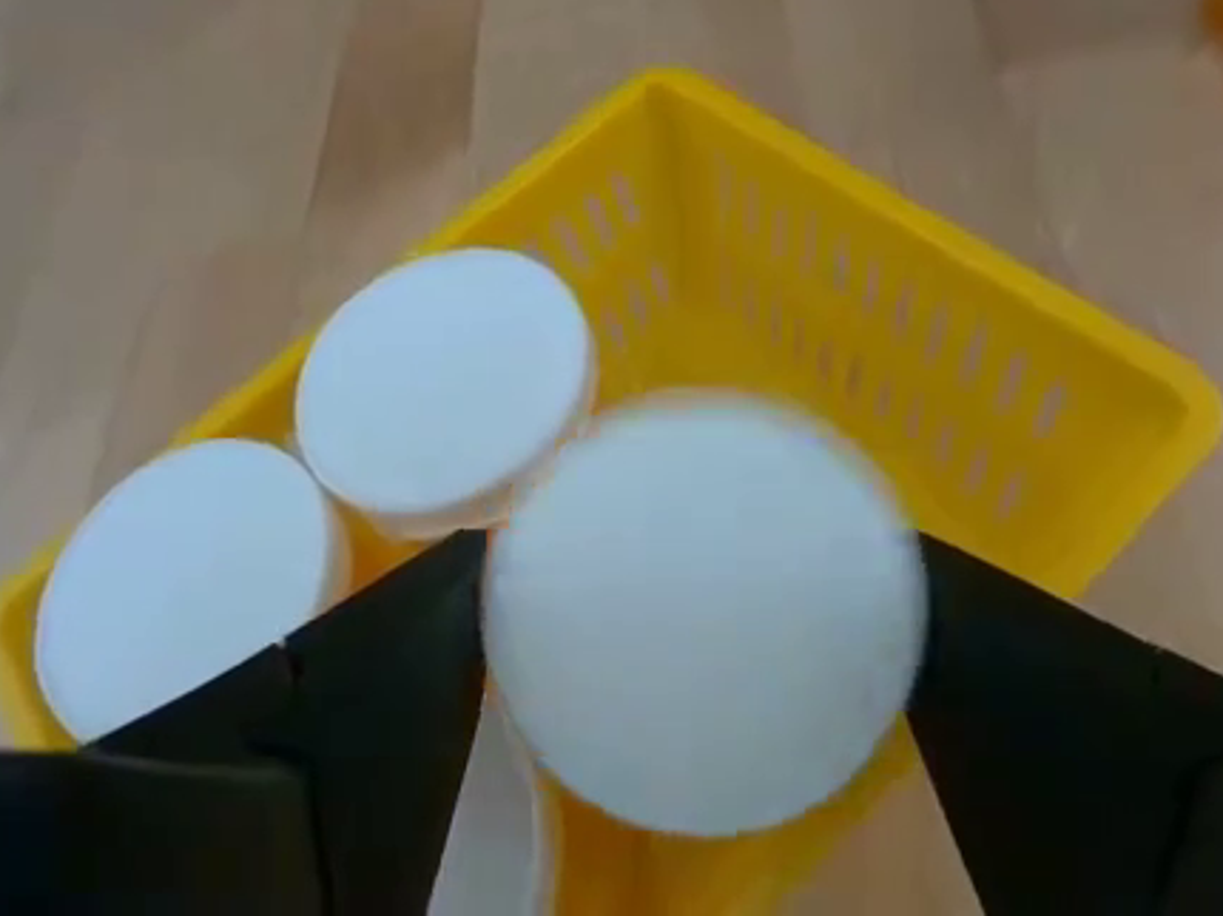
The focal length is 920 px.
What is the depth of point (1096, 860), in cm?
6.7
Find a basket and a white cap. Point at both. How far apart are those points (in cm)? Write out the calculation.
Basket: at (766, 280), depth ~ 17.7 cm
White cap: at (197, 570), depth ~ 12.1 cm
Offset across the image ~ 9.7 cm
Depth offset = 17.7 - 12.1 = 5.6 cm
Straight-line distance = sqrt(offset across the image**2 + depth offset**2) = sqrt(9.7**2 + 5.6**2) = 11.2 cm
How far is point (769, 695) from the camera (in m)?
0.091
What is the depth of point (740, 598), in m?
0.094
